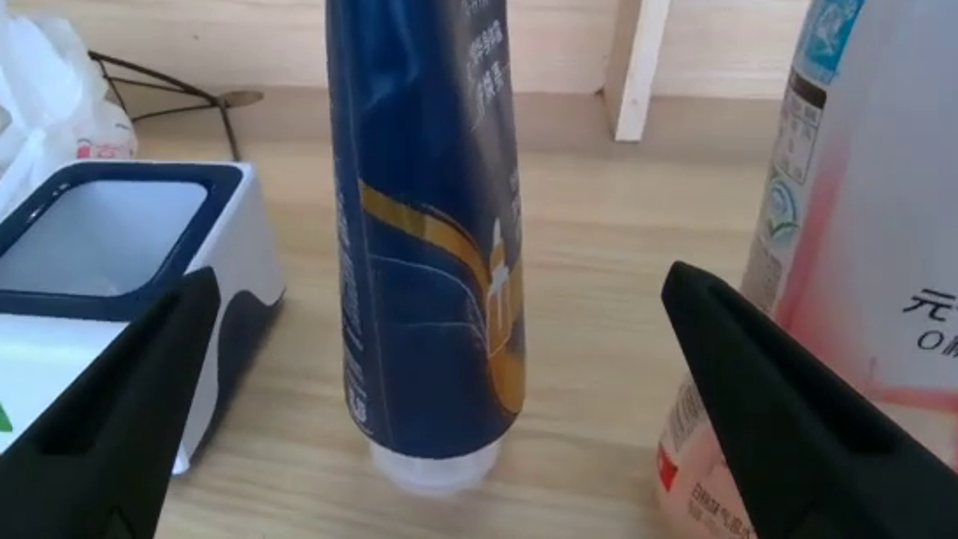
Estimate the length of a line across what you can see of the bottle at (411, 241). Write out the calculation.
Physical span ≈ 4.2 cm
Endpoints: (339, 245), (519, 236)
Span in the image = √((519 - 339)² + (245 - 236)²) = 180 px
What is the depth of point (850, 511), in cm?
7.1
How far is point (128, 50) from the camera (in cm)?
53.8
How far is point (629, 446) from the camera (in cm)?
19.7
